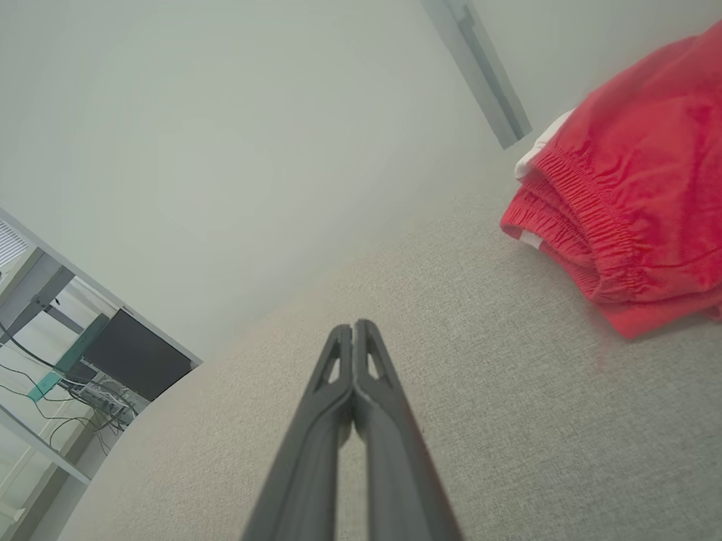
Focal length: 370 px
From where this photo was taken, how far away is the garment seen at [681, 179] (millimeters)? Answer in JSON.

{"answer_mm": 177}

From where this photo was taken, how far away is pixel [141, 343] (millimeters)? Answer in JSON.

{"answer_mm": 1744}

From where this photo was taken, how far away is pixel [207, 267] (millimeters)? Answer in JSON.

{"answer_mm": 907}

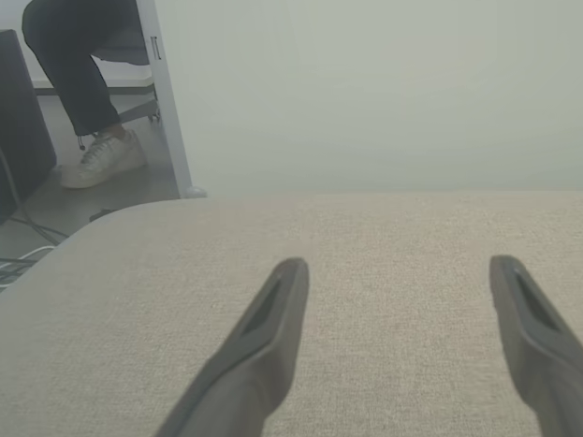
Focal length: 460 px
From where this photo was taken, how far away is pixel [1, 361] (millimeters)? Answer in JSON.

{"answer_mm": 347}

From where this photo was taken, how far away is pixel [508, 291] (millimeters)? Answer in JSON.

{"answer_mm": 84}

From where this photo was taken, how far away is pixel [348, 266] (millimeters)? Answer in JSON.

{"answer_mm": 377}

